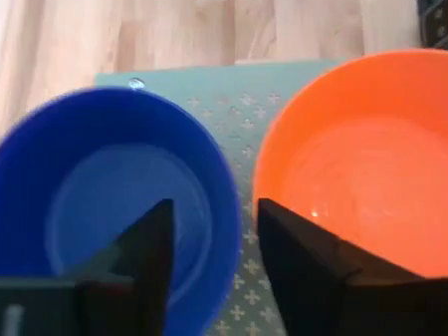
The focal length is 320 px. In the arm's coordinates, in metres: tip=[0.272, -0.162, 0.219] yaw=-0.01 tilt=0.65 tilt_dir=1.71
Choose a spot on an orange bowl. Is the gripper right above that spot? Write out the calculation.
Orange bowl: pixel (386, 168)
Going straight down, the gripper lands at: (226, 241)
Offset right in the picture ≈ 0.077 m
Offset up in the picture ≈ 0.025 m
Picture right, in the arm's axes = (cos(yaw), sin(yaw)) = (cos(-0.01), sin(-0.01)) = (1.000, -0.010)
Picture up, in the arm's axes = (-sin(yaw), cos(yaw)) = (0.010, 1.000)
Move = offset right · picture right + offset up · picture up = 0.077 · (1.000, -0.010) + 0.025 · (0.010, 1.000) = (0.077, 0.024) m
Target = tip + move = (0.272, -0.162) + (0.077, 0.024) = (0.349, -0.138) m
Distance to move = √(0.077² + 0.024²) = 0.081 m
Lined up (within 0.02 m)? 0.081 ≥ 0.02, so no
